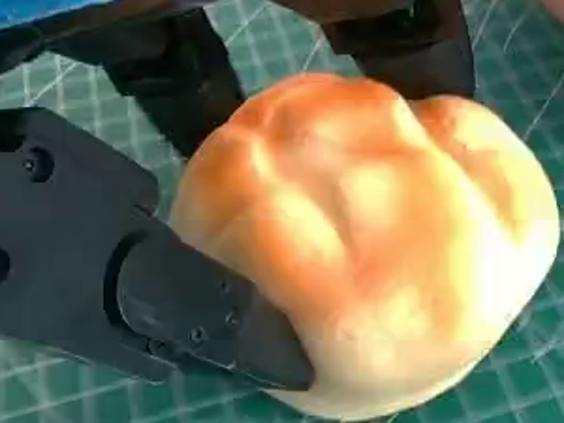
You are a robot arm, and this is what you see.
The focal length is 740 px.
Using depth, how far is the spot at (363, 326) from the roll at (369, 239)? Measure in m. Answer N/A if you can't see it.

0.015m

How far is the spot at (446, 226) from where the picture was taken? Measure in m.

0.126m

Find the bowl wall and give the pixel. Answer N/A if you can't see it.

N/A

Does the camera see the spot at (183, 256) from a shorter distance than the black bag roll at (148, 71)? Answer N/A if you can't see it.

N/A

